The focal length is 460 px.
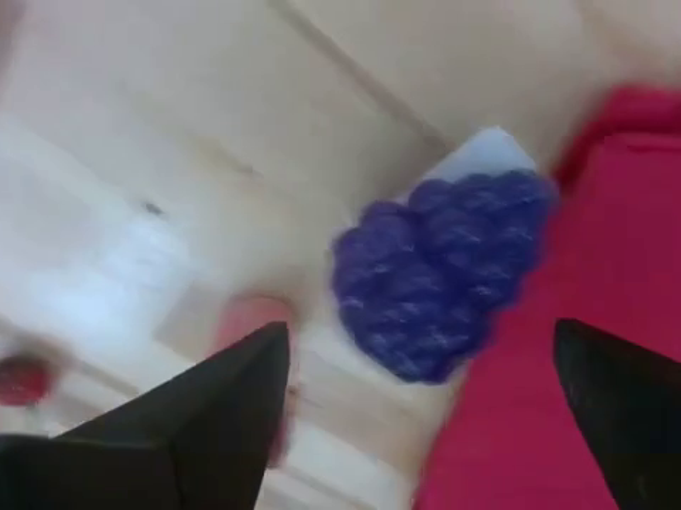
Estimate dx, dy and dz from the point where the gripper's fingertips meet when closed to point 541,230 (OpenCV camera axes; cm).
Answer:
(3.2, -2.5, 0.8)

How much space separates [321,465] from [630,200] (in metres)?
0.182

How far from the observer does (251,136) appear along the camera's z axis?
0.440 feet

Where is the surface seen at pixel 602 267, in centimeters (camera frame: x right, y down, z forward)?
(7.9, 0.4, 13.2)

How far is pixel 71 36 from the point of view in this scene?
0.126 m

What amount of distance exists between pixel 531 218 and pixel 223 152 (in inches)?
3.49

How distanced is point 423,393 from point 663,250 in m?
0.103

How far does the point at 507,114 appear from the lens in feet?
0.390

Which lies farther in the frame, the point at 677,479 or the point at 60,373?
the point at 60,373

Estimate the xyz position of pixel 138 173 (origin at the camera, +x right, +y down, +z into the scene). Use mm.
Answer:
(-62, -25, 147)

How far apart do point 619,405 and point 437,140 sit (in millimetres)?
80

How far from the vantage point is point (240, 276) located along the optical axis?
0.539 feet

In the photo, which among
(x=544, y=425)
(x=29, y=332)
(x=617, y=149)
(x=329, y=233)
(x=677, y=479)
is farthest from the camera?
(x=29, y=332)

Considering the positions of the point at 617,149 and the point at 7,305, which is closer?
the point at 617,149

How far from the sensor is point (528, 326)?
14.9cm

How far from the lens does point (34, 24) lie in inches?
4.94

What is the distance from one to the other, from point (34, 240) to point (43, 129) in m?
0.045

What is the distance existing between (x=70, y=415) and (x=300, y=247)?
0.520ft

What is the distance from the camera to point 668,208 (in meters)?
0.117

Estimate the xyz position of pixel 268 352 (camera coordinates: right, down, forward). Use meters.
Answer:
(-0.014, 0.019, 0.091)

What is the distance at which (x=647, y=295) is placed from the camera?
13.4 cm

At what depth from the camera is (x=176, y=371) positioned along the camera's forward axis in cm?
19.9

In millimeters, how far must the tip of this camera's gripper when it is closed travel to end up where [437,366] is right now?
21

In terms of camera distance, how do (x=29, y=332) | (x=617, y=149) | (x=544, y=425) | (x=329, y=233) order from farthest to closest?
(x=29, y=332), (x=544, y=425), (x=329, y=233), (x=617, y=149)

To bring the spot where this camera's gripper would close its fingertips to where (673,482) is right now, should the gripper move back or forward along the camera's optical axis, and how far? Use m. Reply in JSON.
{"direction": "back", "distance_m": 0.043}

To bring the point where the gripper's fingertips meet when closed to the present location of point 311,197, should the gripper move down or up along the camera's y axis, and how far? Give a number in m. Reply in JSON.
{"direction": "up", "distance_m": 0.037}

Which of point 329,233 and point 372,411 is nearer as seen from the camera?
point 329,233
